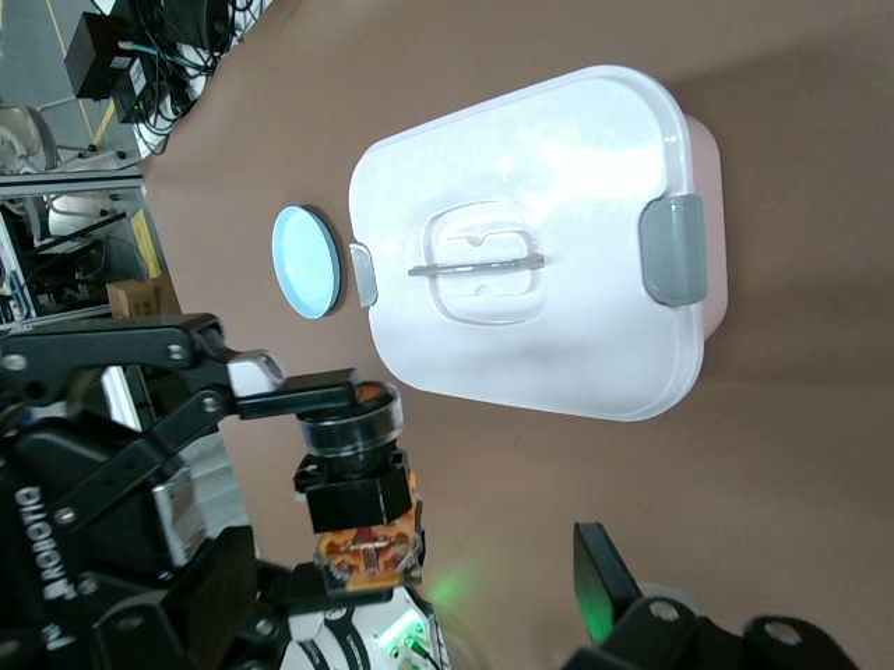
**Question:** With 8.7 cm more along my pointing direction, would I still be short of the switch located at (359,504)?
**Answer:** No.

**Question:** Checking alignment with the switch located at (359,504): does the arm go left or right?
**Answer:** The switch located at (359,504)? left.

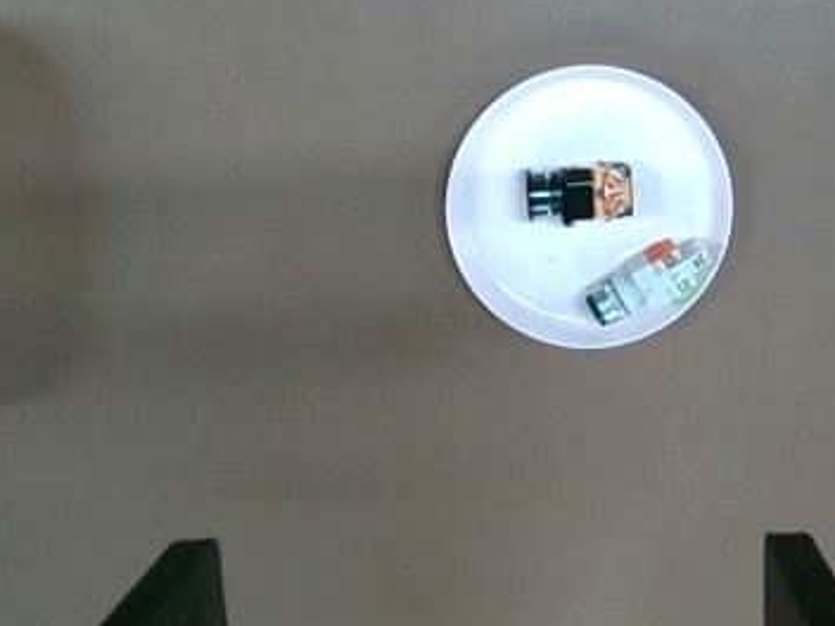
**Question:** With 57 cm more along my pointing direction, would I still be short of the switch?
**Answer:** No.

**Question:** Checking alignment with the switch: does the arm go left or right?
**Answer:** The switch? right.

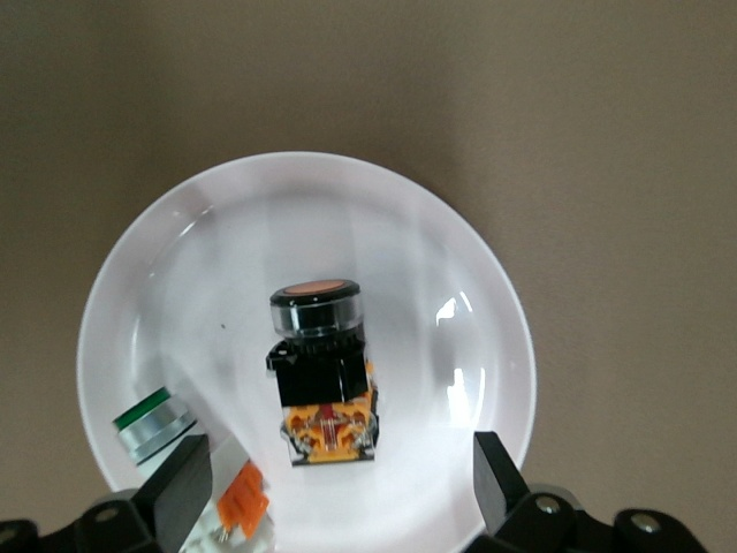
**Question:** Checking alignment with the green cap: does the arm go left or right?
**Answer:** The green cap? left.

